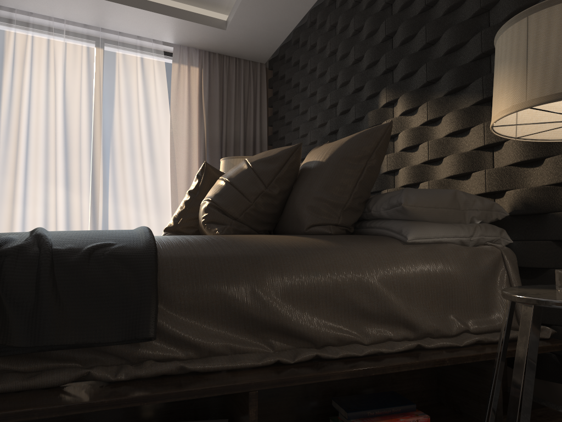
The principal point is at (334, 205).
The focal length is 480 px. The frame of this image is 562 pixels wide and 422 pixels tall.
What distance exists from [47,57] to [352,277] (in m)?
3.85

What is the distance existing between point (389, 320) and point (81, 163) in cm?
364

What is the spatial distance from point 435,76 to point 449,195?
801mm

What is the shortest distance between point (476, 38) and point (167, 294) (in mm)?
1655

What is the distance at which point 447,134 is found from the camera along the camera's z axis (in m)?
2.27

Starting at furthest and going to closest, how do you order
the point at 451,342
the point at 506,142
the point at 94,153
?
the point at 94,153 → the point at 506,142 → the point at 451,342

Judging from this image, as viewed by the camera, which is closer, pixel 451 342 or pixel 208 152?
pixel 451 342

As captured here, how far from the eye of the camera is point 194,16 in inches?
165

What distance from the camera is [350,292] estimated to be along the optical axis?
146 centimetres

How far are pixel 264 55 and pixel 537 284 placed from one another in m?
3.90

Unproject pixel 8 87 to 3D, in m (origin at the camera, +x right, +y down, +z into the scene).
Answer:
(-2.64, -0.96, 3.91)

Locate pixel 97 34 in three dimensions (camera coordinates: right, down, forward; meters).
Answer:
(-2.09, -1.51, 4.27)

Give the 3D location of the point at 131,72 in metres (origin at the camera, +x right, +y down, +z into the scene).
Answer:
(-1.84, -1.22, 4.41)

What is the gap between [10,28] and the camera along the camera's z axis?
3.94 meters

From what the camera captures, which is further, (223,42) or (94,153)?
(223,42)

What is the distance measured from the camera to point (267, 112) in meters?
5.23

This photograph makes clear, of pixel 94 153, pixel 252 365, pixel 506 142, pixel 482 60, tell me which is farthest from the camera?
pixel 94 153

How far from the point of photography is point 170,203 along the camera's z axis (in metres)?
4.55

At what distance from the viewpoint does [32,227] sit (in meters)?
3.91

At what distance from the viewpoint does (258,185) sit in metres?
2.04

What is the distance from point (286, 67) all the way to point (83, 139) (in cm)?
192

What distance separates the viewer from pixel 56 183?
13.3ft

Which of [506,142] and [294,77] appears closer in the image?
[506,142]
